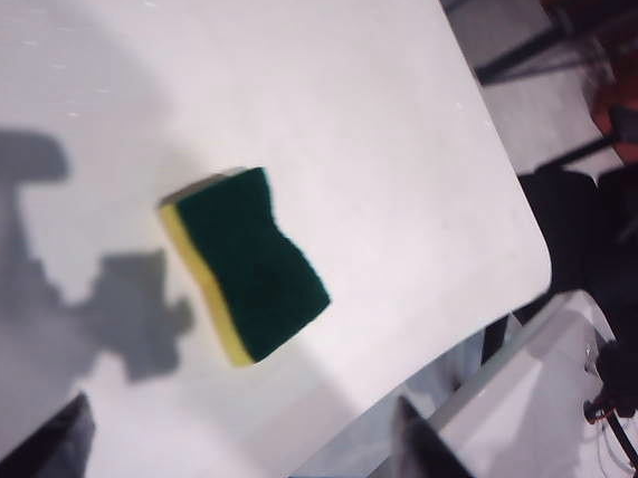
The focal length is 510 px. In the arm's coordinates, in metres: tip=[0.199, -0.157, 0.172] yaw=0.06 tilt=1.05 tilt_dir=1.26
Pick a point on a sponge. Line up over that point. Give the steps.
Sponge: pixel (245, 264)
Spot straight below the gripper: (55, 430)
Offset right in the image ≈ 0.083 m
Offset up in the image ≈ 0.092 m
Image right, in the arm's axes = (cos(yaw), sin(yaw)) = (cos(0.06), sin(0.06)) = (0.998, 0.060)
Image up, in the arm's axes = (-sin(yaw), cos(yaw)) = (-0.060, 0.998)
Move = offset right * image right + offset up * image up = 0.083 * (0.998, 0.060) + 0.092 * (-0.060, 0.998) = (0.077, 0.097) m
Target = tip + move = (0.199, -0.157) + (0.077, 0.097) = (0.276, -0.060) m
Length of the move = sqrt(0.077^2 + 0.097^2) = 0.124 m
Lined up before moving (within 0.02 m)? 0.124 >= 0.02, so no
